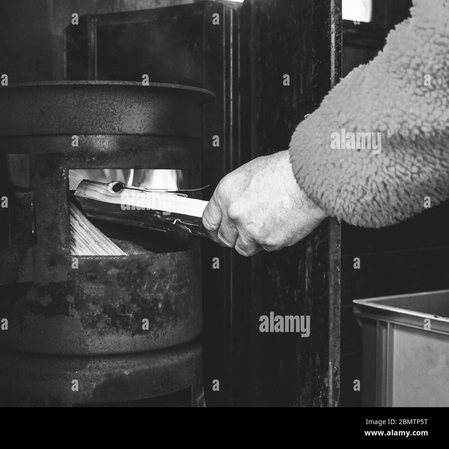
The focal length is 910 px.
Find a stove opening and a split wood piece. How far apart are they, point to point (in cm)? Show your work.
Stove opening: pixel (117, 232), depth ~ 119.4 cm
Split wood piece: pixel (141, 207), depth ~ 113.5 cm
Difference across the image ~ 4.5 cm
Depth difference = 119.4 - 113.5 = 5.9 cm
Straight-line distance = sqrt(difference across the image**2 + depth difference**2) = sqrt(4.5**2 + 5.9**2) = 7.4 cm
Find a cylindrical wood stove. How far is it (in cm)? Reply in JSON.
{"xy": [85, 284], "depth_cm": 112.9}
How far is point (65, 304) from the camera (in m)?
1.131
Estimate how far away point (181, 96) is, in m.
1.170
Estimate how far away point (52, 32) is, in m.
1.330
